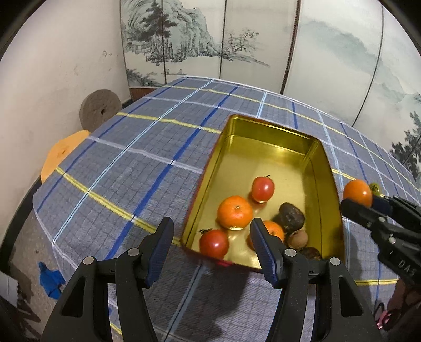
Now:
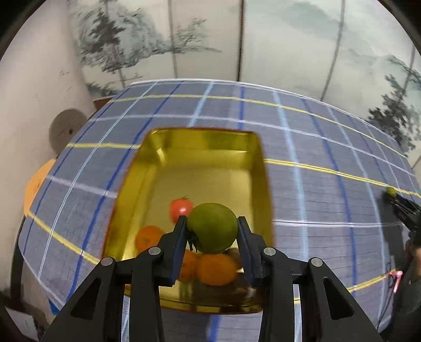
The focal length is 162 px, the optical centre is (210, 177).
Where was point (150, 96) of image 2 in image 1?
[210, 90]
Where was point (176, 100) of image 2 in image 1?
[237, 99]
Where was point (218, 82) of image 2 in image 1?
[271, 93]
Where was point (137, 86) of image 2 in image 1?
[193, 79]
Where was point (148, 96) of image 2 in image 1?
[208, 90]
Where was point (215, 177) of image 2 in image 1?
[283, 169]
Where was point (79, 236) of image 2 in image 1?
[131, 200]
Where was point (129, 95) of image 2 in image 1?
[186, 85]
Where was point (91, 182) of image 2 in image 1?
[153, 150]
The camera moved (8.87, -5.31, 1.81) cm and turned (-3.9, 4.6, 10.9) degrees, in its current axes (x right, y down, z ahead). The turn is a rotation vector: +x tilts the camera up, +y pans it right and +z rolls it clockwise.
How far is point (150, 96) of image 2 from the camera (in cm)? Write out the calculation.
In image 1: (210, 90)
Lens distortion: too large to triangulate
Estimated depth ≈ 42.0 cm
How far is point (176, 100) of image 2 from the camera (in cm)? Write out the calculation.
In image 1: (237, 99)
Lens distortion: too large to triangulate
Estimated depth ≈ 39.7 cm
